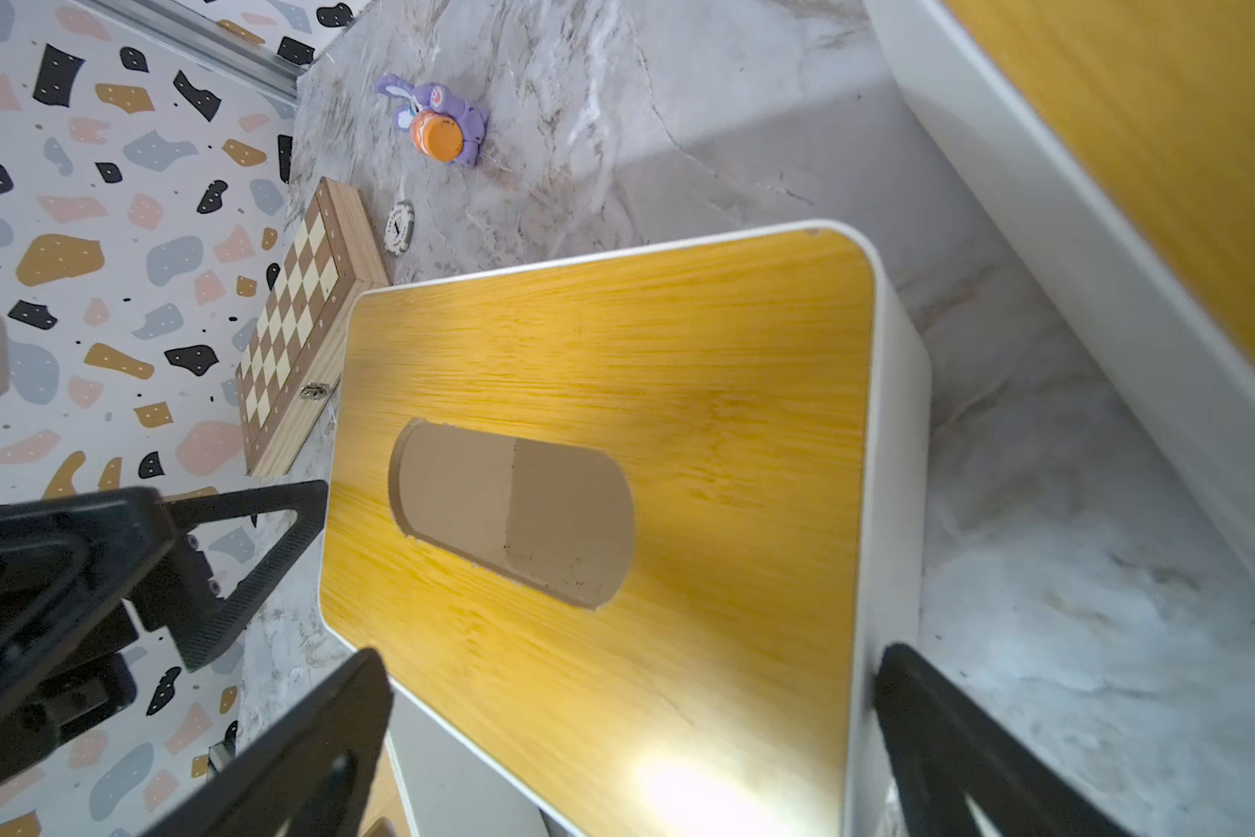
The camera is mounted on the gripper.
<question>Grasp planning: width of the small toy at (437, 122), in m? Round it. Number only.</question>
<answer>0.04</answer>
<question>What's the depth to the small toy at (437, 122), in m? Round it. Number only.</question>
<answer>0.31</answer>
